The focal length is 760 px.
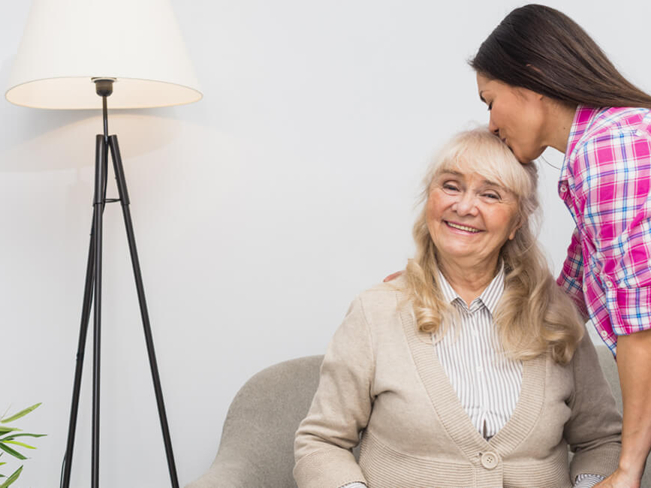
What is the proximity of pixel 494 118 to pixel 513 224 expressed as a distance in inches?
8.8

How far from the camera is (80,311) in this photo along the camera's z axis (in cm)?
225

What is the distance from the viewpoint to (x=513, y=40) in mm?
1359

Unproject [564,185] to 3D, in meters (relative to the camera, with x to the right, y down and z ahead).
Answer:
(0.40, -0.10, 1.30)

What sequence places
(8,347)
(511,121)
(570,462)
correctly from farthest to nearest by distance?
(8,347)
(570,462)
(511,121)

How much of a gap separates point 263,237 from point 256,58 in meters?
0.54

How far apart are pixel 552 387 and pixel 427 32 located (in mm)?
1213

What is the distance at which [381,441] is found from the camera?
1.54 m

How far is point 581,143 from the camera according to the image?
1.22m

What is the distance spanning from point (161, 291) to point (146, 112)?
1.78ft

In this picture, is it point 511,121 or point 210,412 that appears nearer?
point 511,121

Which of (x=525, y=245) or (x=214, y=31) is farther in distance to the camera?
(x=214, y=31)

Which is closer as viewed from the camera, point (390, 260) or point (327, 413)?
point (327, 413)

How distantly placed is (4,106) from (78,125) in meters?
0.22

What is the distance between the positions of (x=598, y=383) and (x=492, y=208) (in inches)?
17.0

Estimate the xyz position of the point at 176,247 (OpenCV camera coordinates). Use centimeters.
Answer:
(-45, 1, 227)

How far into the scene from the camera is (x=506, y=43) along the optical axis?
1.37 meters

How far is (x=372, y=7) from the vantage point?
228 cm

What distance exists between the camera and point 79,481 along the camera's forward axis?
7.42ft

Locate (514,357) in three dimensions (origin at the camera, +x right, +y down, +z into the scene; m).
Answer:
(0.38, 0.23, 1.53)

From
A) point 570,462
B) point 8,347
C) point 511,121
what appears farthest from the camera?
point 8,347

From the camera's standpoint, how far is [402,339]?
1524 millimetres

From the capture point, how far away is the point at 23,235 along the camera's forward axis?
222cm
